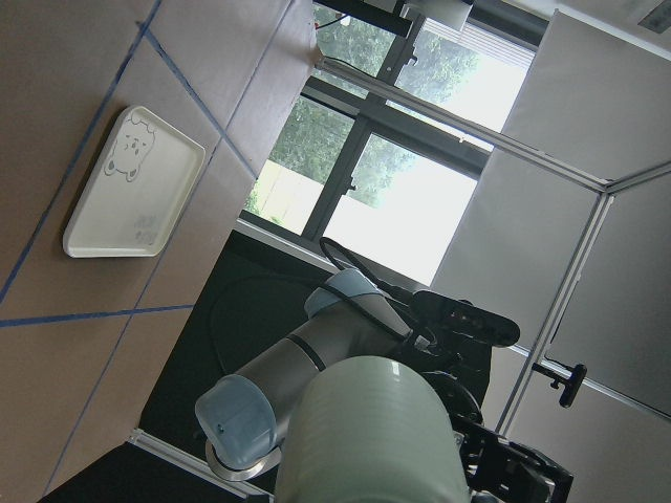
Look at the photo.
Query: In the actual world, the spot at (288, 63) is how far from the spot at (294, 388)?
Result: 970 mm.
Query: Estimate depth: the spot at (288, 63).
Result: 1197 mm.
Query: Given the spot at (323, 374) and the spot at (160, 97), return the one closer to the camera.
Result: The spot at (323, 374).
